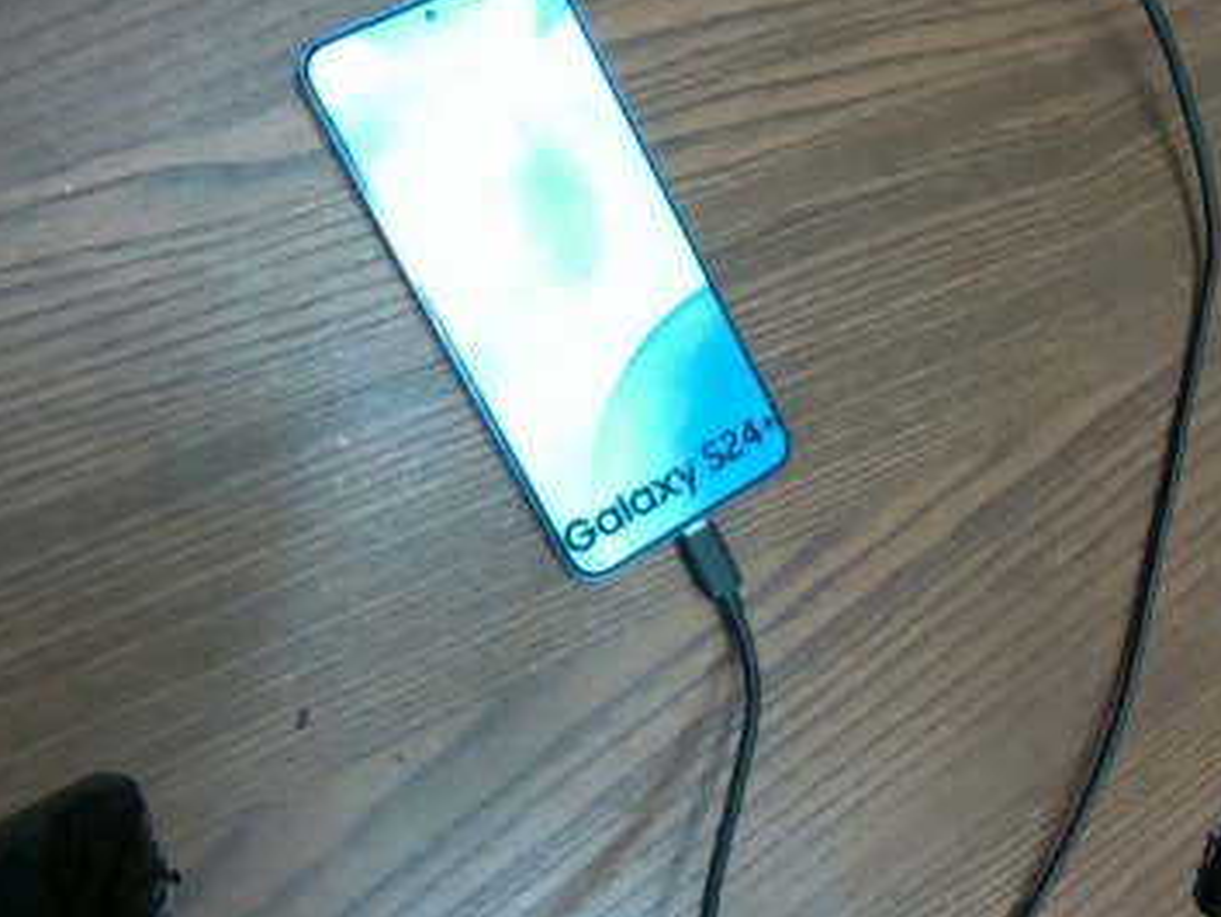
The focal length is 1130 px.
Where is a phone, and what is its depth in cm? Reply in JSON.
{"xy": [461, 91], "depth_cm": 29.4}
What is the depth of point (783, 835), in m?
0.34
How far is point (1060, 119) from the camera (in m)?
0.37
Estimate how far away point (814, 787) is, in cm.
34.2
